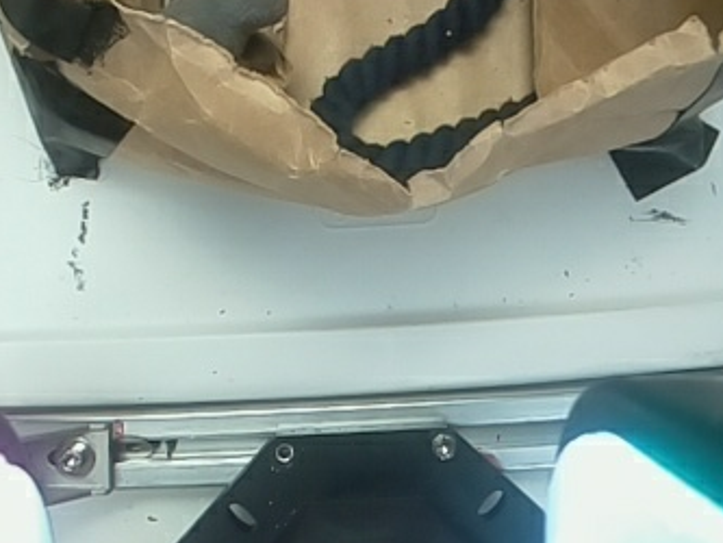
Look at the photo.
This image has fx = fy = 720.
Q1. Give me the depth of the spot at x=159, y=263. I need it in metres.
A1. Around 0.287 metres

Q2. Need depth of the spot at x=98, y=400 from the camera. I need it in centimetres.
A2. Around 28.4 centimetres

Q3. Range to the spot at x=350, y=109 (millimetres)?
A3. Around 285 millimetres

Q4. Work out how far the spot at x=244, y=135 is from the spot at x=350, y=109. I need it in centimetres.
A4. Around 12.7 centimetres

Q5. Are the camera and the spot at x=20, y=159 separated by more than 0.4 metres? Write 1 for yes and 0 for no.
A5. 0

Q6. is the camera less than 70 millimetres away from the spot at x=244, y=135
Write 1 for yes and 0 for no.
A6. 0

